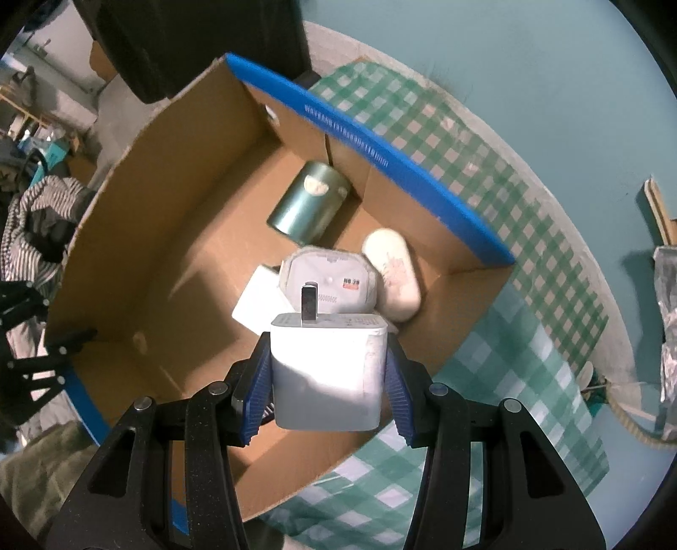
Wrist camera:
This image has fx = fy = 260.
Query: distance camera the white charger seen at <328, 372>
[cm] Just the number.
Result: 9.9
Query: I'm trying to figure out if the green tin seen at <308, 203> or pixel <161, 257> is closer to the camera. Which?
Result: green tin seen at <308, 203>
Query: closest to cam between pixel <383, 281> and pixel <223, 193>?
Result: pixel <383, 281>
Query: closer one? pixel <334, 453> / the box seen at <140, 236>
Result: pixel <334, 453>
Query: Pixel <341, 70> vs pixel <306, 280>: how much deeper into the scene is the first? [cm] Just the number.
Result: 40.1
Query: Camera-to-pixel <259, 470> range? [cm] Just the number.
Result: 17.3
